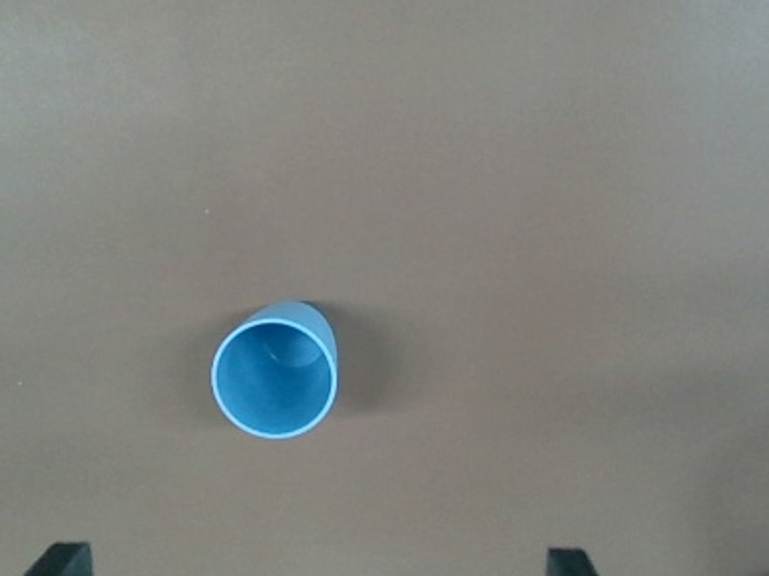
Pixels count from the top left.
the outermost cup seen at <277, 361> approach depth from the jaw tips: 42 cm
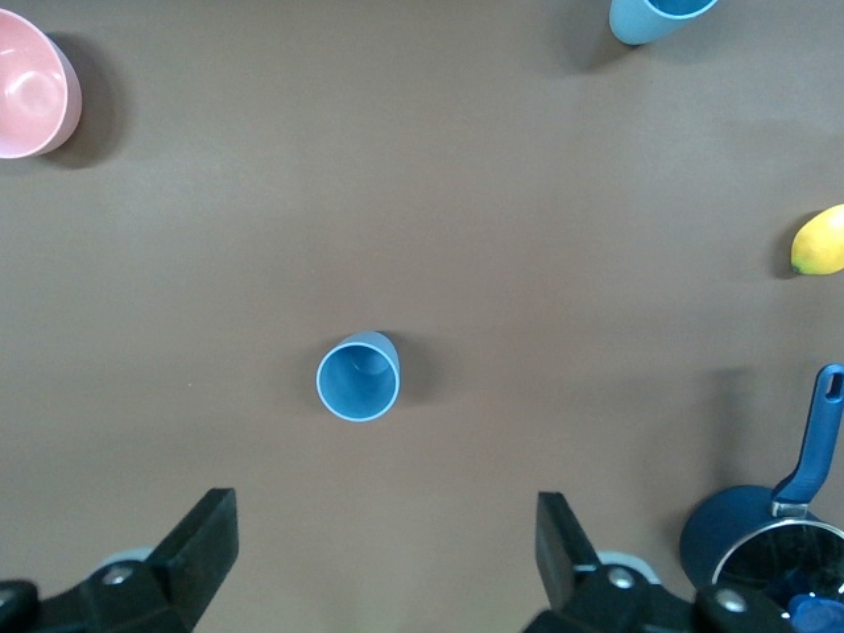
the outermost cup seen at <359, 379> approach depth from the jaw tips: 41 cm
